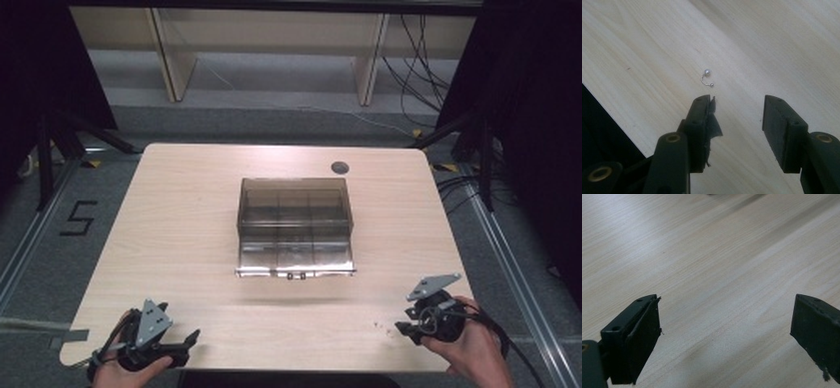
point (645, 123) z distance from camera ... 0.155 m.
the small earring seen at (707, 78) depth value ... 0.160 m.
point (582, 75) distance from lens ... 0.165 m.
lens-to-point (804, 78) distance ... 0.157 m.
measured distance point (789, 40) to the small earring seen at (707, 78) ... 0.087 m.
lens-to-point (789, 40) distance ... 0.164 m.
